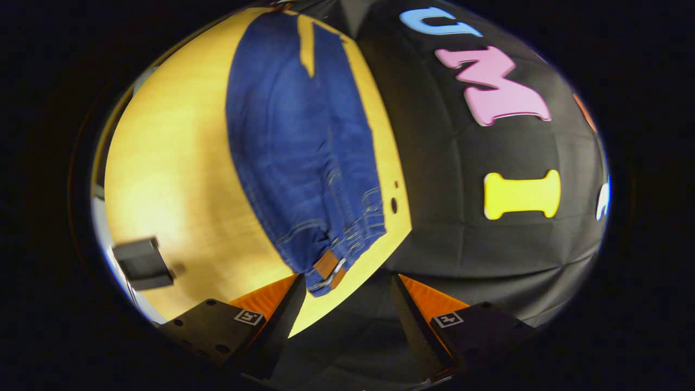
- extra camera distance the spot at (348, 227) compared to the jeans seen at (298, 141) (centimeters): 7.9
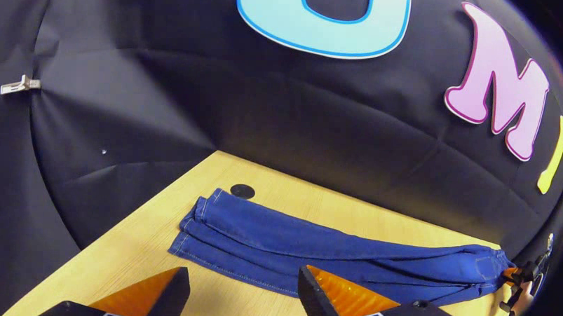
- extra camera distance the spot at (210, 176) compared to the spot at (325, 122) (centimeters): 8.3
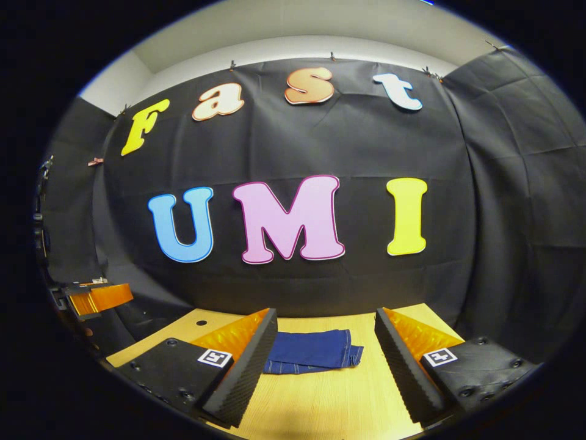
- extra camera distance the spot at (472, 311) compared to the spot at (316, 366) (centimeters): 7.1
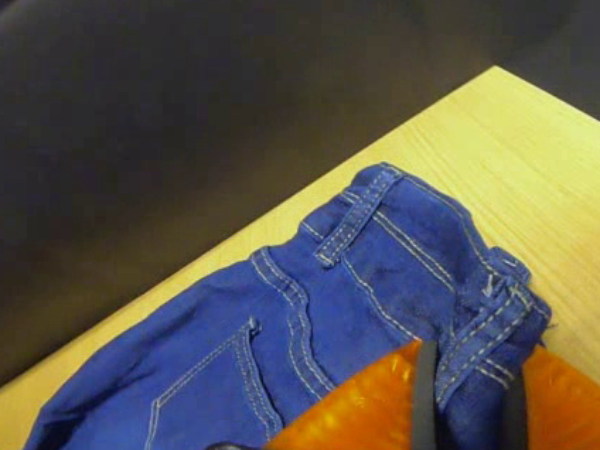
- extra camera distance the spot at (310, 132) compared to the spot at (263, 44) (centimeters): 6.3
